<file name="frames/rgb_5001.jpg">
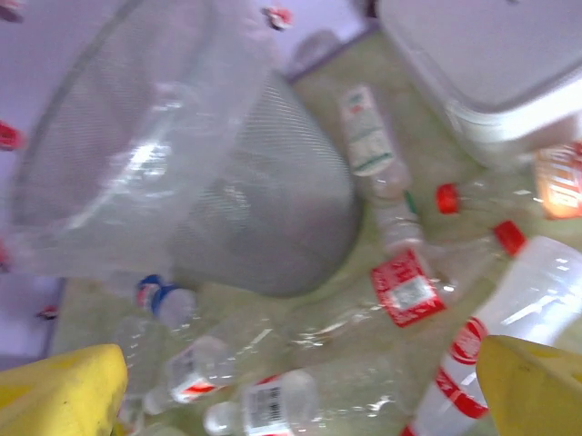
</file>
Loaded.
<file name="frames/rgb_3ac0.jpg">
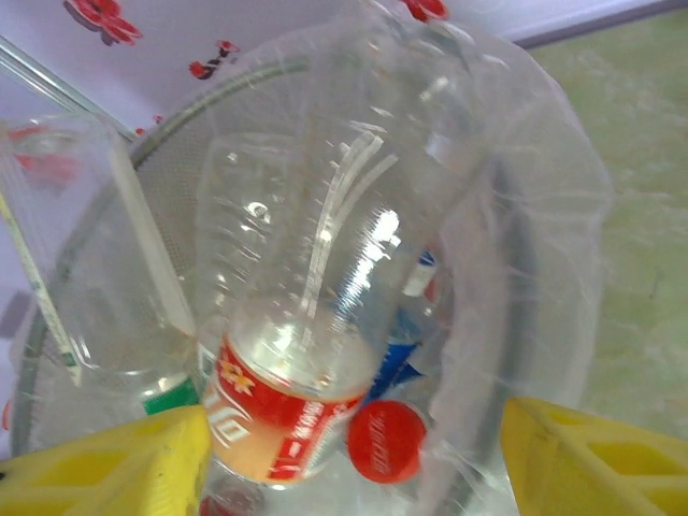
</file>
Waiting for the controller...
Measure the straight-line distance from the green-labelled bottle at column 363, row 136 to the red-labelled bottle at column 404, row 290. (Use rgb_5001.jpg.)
17.6 cm
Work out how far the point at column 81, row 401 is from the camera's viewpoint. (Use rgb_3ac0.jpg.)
21.4 cm
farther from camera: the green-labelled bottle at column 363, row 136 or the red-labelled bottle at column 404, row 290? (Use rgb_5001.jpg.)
the green-labelled bottle
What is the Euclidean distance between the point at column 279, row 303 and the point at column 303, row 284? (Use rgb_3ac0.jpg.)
1.2 cm
